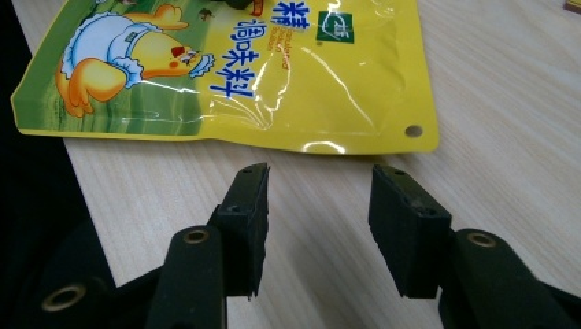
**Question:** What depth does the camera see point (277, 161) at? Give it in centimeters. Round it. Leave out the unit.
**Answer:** 14

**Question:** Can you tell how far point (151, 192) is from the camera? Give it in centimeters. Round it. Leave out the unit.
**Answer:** 14

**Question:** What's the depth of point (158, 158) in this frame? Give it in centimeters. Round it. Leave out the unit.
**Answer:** 15

